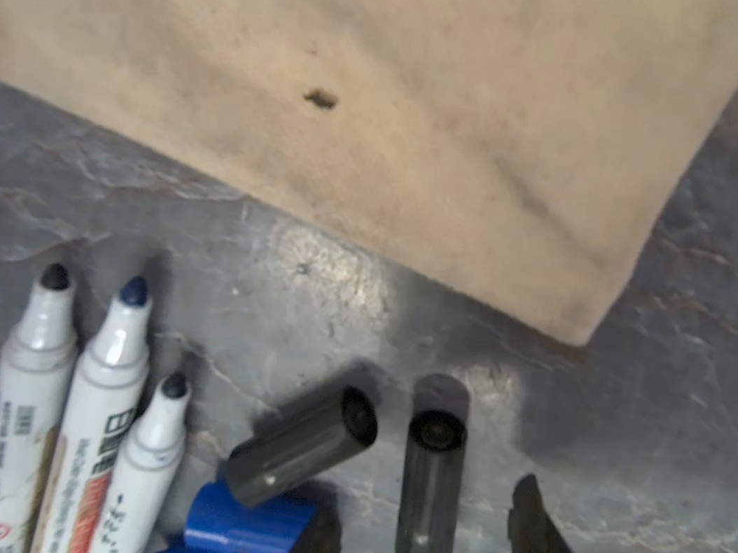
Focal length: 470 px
Rotate this image 180 degrees: would the black cap at (430, 453) then appear higher than the cream glove?
[1] yes [2] no
=> 1
Scanning this photo from top to bottom, which do you reach first, the black cap at (430, 453) or the cream glove?
[1] the cream glove [2] the black cap
=> 1
